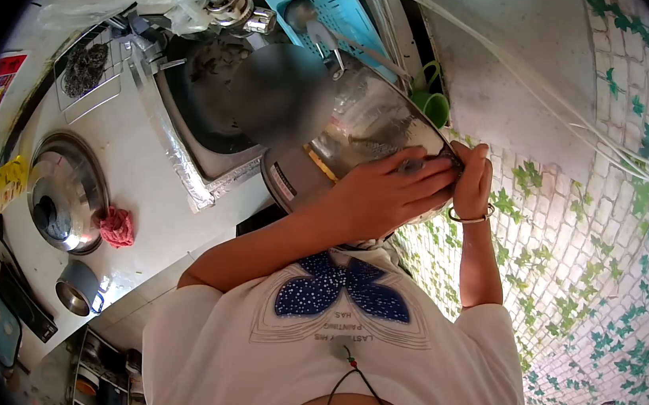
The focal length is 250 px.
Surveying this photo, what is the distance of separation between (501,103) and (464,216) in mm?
333

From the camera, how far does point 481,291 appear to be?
0.305m

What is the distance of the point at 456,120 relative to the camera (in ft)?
1.826

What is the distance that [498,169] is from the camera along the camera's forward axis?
494mm

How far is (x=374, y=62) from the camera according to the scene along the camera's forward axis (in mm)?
530

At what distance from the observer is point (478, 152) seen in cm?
20.7

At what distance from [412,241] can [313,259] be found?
3.723 feet

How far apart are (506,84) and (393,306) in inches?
18.57

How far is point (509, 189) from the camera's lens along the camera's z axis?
479 mm

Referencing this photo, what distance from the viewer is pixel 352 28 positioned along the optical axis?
0.492 meters

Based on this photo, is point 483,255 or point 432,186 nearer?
point 432,186

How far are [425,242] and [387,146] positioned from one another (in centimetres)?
101.1

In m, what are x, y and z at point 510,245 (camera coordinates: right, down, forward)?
(0.535, 0.116, 0.546)

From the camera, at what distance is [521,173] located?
1.386 ft

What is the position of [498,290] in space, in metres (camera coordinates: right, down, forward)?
(0.282, 0.141, 0.304)

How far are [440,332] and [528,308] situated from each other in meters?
0.652

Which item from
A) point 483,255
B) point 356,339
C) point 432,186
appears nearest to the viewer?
point 356,339

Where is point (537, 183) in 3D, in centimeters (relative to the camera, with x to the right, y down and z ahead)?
(46.4, -5.0, 38.4)

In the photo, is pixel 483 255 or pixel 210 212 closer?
pixel 483 255

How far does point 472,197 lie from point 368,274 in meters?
0.152

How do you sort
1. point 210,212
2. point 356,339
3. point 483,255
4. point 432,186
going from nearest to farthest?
point 356,339 < point 432,186 < point 483,255 < point 210,212

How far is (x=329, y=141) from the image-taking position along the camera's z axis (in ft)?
0.957

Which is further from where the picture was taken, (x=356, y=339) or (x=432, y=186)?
(x=432, y=186)
